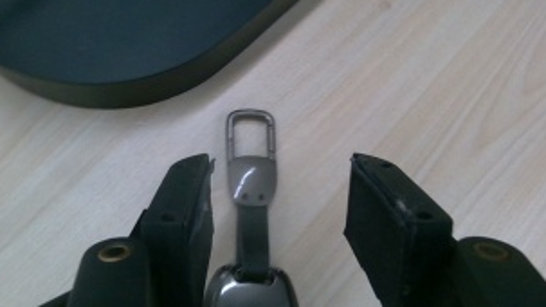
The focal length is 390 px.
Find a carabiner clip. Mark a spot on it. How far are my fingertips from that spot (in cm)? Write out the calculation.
Where the fingertips would meet: pixel (276, 186), depth ≈ 11.4 cm
Carabiner clip: pixel (253, 170), depth ≈ 16.2 cm
Forward = object depth - fingertip depth = 16.2 - 11.4 = 4.8 cm
Right of the fingertips ≈ -0.6 cm
Down from the fingertips ≈ -0.4 cm
Distance = √(forward² + right² + down²) = √(4.8² + (-0.6)² + (-0.4)²) = 4.9 cm
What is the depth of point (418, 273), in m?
0.072
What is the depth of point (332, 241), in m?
0.167
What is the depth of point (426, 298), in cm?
7.4
